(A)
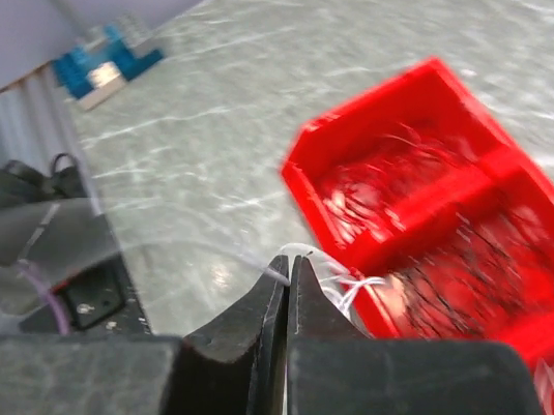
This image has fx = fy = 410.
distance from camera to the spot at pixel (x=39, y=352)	34 mm.
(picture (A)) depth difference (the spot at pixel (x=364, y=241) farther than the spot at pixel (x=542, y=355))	68 mm.
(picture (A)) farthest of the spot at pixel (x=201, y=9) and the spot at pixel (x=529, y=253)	The spot at pixel (x=201, y=9).
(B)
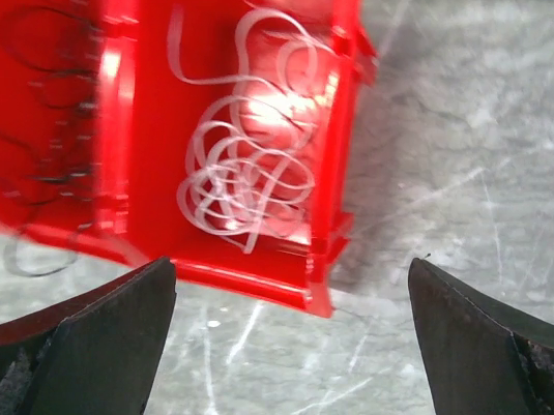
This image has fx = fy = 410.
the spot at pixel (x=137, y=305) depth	117 mm.
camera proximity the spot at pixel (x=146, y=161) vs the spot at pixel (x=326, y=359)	The spot at pixel (x=146, y=161).
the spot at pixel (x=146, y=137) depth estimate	227 mm.
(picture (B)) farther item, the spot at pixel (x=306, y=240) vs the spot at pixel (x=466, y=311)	The spot at pixel (x=306, y=240).
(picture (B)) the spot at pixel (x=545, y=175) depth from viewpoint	216 mm.
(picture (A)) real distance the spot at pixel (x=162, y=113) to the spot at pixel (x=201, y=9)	177 mm.
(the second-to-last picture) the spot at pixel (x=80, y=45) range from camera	542 mm.
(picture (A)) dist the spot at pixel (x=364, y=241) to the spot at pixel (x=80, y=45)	456 mm.
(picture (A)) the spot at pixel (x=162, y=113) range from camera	524 mm.
